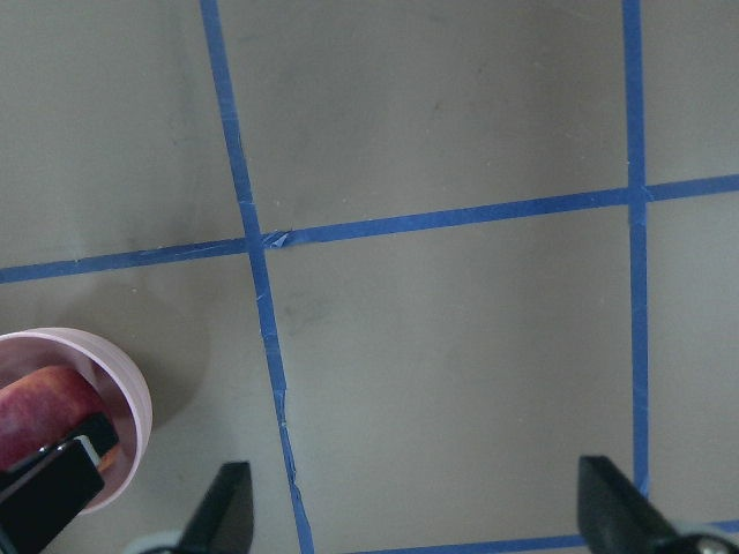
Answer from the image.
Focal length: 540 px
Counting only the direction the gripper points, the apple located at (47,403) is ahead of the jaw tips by thirteen centimetres.
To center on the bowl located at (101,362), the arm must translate left.
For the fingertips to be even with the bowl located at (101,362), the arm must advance fourteen centimetres.
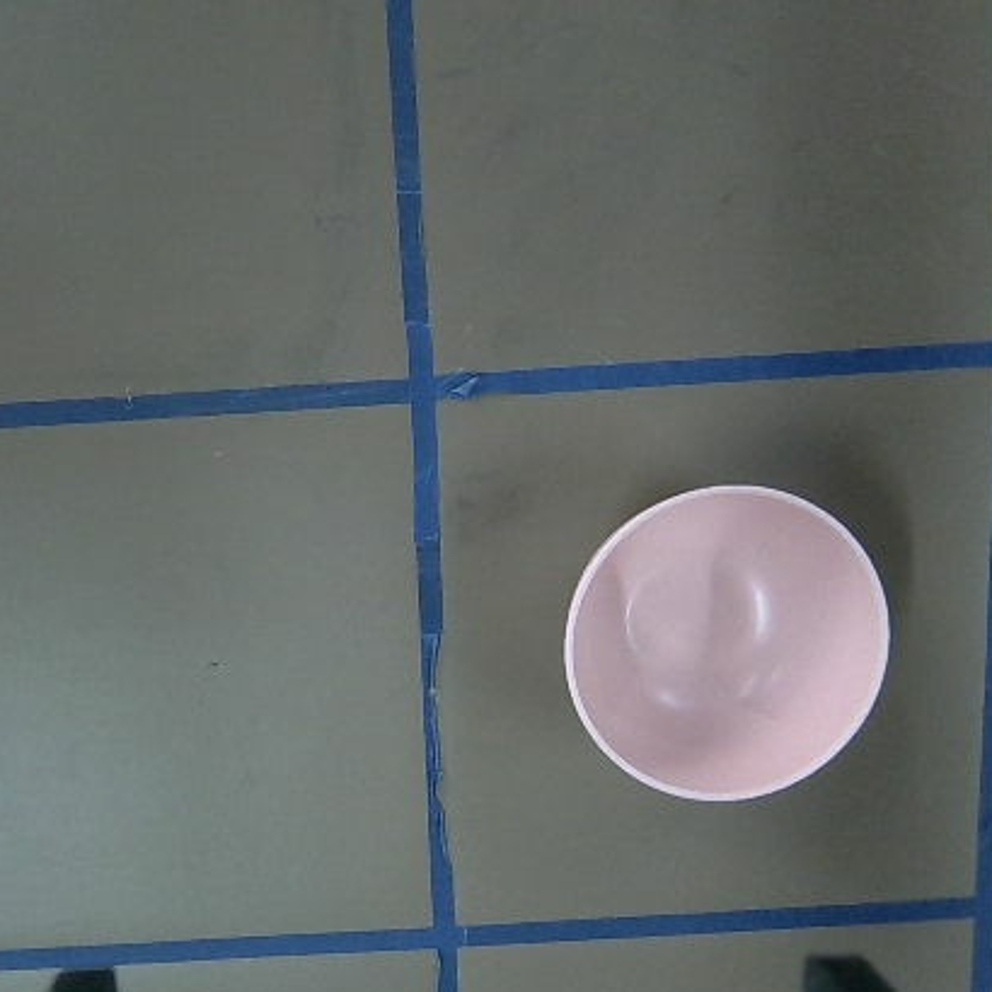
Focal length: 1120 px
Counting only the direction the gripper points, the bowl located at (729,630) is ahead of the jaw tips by thirty centimetres.
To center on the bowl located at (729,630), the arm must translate right.
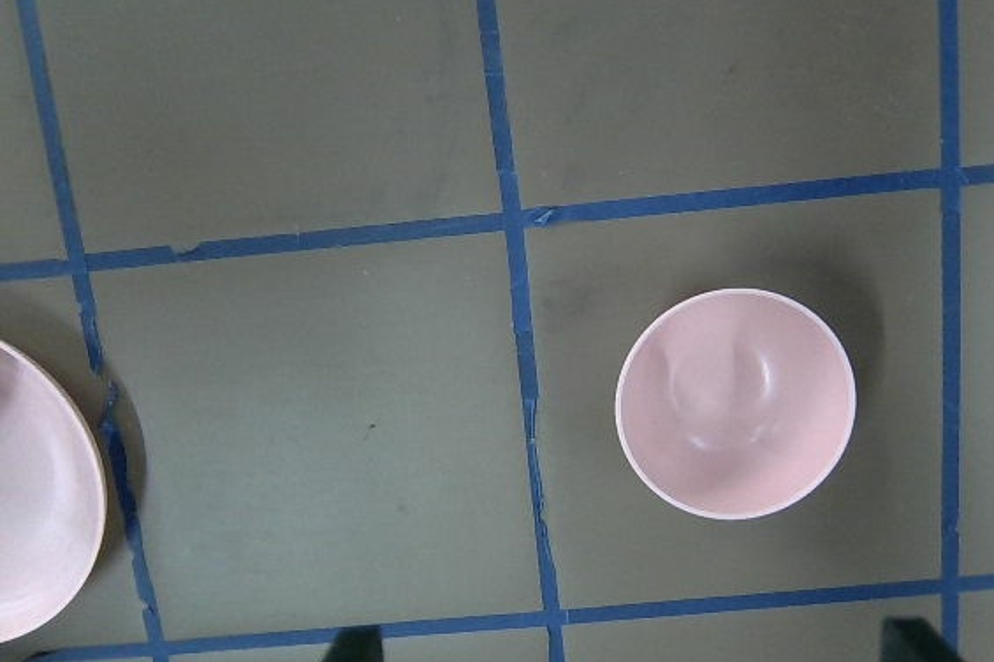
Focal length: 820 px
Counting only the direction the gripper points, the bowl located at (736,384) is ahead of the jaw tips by twenty-nine centimetres.
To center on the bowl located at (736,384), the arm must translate right.
